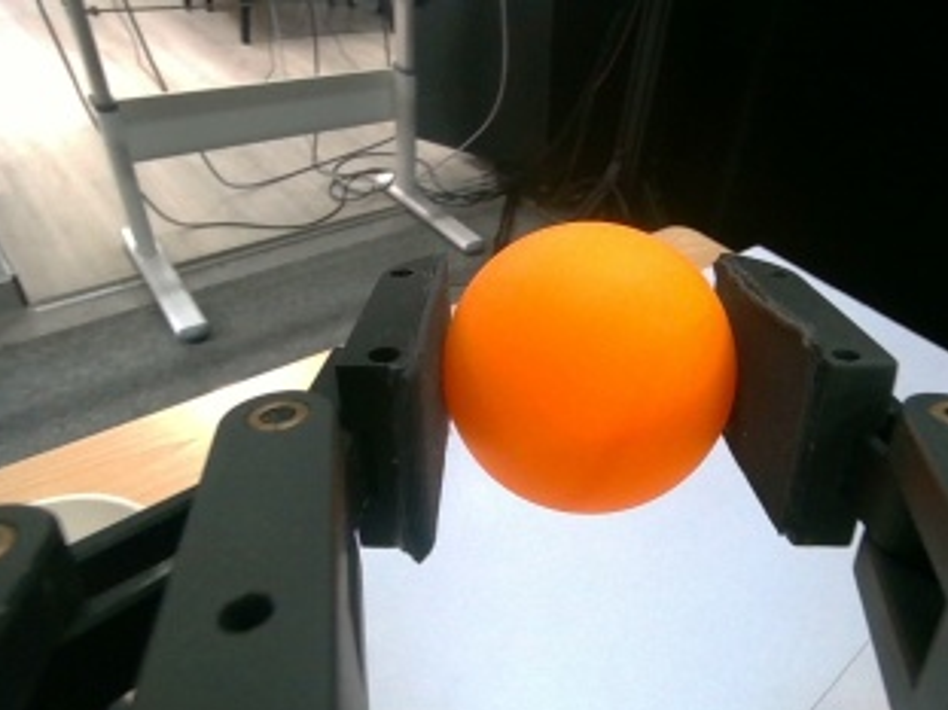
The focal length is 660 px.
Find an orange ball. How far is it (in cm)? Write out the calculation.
Position in the image: (589, 358)
Endpoints: (589, 223), (589, 510)
Size in pixels = 510 − 223 = 287 px
Actual size ≈ 4.5 cm
Distance = focal length × actual size / size in pixels = 660 × 4.5 / 287 = 10.3 cm
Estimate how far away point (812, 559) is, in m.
0.40
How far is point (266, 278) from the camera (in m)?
1.72
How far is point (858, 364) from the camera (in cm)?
8.0
